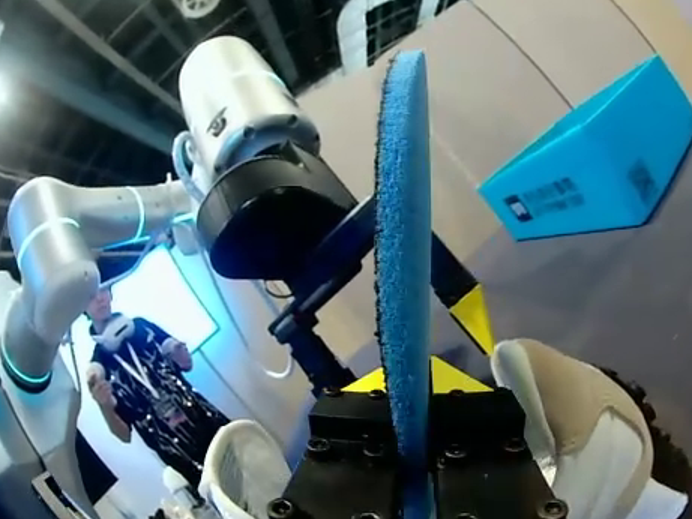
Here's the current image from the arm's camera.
Estimate the distance that separates the surface at (472,165) and the surface at (610,413).
About 1830 millimetres apart.
Estimate the distance that separates the surface at (499,308) and the surface at (272,144).
About 366 millimetres apart.
Estimate the distance that separates the surface at (542,116) and the surface at (592,65).
About 510 millimetres apart.
